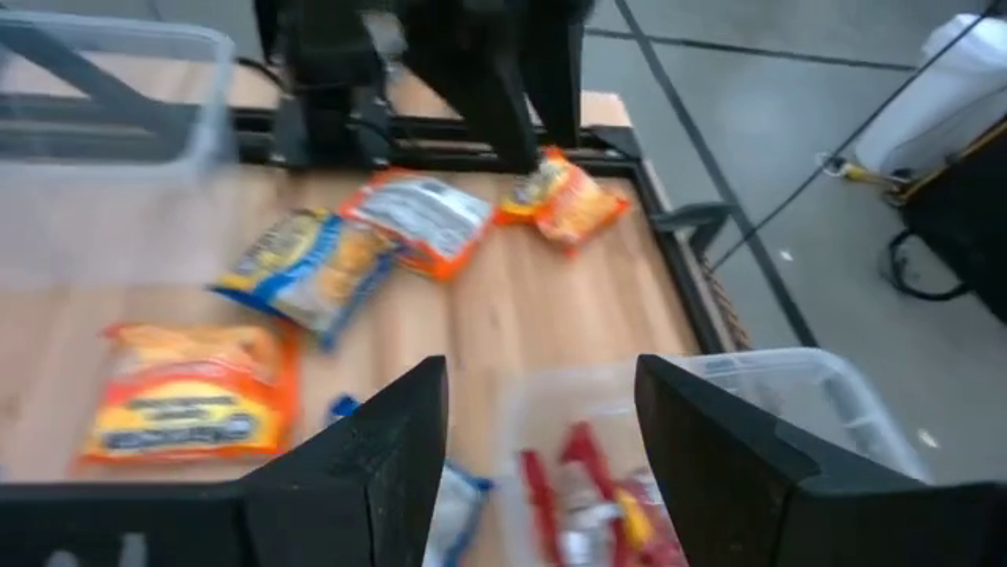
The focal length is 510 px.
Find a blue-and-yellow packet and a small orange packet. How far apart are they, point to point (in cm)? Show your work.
Blue-and-yellow packet: at (312, 266), depth ≈ 43.0 cm
Small orange packet: at (200, 392), depth ≈ 36.6 cm
Offset in the image plane ≈ 11.0 cm
Depth offset = 43.0 - 36.6 = 6.4 cm
Straight-line distance = √(offset in the image plane² + depth offset²) = √(11.0² + 6.4²) = 12.7 cm
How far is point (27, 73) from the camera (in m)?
0.439
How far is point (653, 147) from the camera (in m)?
2.194
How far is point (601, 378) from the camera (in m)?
0.305
